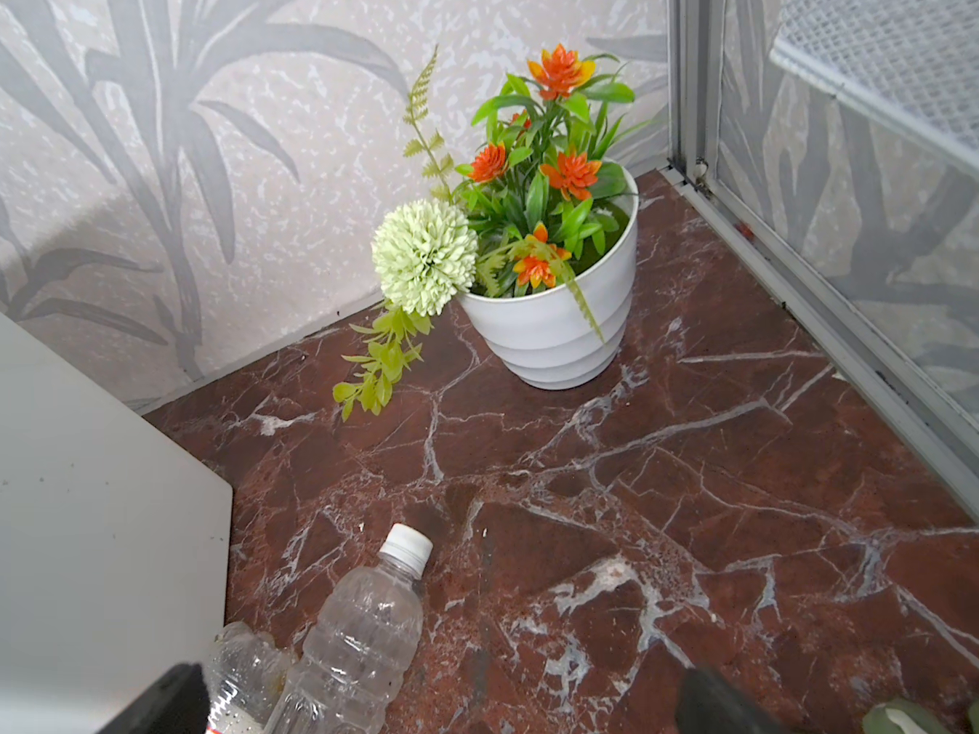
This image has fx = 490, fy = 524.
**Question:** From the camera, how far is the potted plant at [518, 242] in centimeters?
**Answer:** 26.9

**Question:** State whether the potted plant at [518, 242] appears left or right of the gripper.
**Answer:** right

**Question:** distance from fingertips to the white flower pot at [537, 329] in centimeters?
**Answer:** 24.1

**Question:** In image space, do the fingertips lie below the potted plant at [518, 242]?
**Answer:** yes

